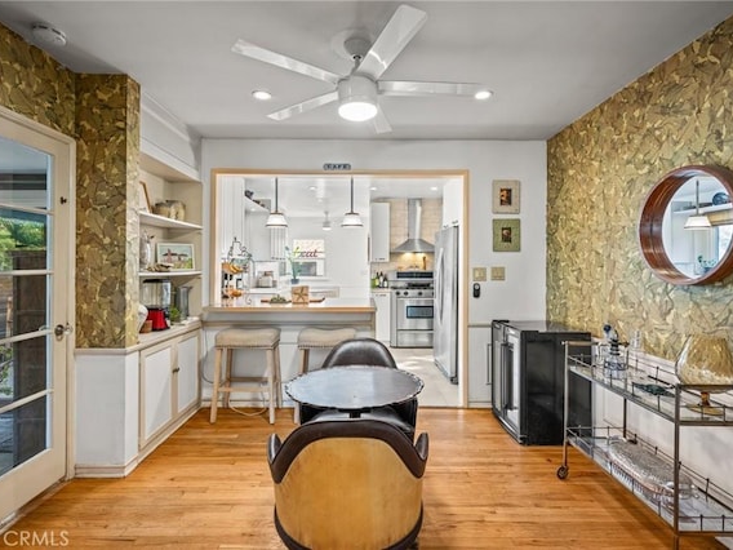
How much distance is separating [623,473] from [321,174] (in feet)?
10.5

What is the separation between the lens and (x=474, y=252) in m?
3.97

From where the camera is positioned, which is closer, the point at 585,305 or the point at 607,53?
the point at 607,53

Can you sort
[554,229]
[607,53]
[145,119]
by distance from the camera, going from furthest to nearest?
[554,229] > [145,119] > [607,53]

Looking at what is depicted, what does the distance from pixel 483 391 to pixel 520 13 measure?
311cm

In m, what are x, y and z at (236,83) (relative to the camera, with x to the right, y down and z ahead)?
(-0.84, -1.25, 2.78)

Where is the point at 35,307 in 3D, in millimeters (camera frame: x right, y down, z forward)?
(-1891, 188, 2460)

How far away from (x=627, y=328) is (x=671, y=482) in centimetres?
100

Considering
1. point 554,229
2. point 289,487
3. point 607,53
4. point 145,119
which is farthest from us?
point 554,229

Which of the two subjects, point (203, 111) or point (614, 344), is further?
point (203, 111)

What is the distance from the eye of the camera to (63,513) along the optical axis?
234 cm

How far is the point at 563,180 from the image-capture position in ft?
12.0

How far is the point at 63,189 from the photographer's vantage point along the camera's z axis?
262cm

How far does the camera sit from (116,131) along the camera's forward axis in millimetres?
2712

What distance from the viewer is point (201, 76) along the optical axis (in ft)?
8.84

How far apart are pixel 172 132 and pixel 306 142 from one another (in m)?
1.14

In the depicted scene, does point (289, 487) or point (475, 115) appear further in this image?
point (475, 115)

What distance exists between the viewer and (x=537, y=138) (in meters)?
3.90

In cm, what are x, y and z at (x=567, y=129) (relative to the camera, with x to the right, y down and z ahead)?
(171, -124, 359)

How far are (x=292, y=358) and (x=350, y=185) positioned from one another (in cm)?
315

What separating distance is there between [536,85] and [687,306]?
163cm

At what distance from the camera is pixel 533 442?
3170 mm

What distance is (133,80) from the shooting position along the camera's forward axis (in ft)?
9.09
